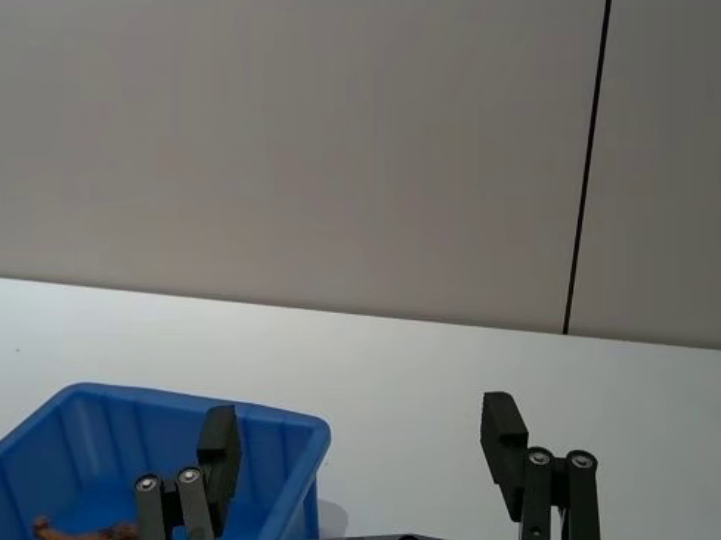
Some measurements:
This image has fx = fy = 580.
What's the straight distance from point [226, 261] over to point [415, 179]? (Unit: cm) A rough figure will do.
22 centimeters

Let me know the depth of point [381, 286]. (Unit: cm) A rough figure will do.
59 centimeters

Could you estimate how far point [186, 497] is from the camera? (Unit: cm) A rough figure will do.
13 centimeters

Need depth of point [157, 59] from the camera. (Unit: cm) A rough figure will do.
54 centimeters

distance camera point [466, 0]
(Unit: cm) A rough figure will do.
47 centimeters

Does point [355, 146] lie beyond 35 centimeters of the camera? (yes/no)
yes

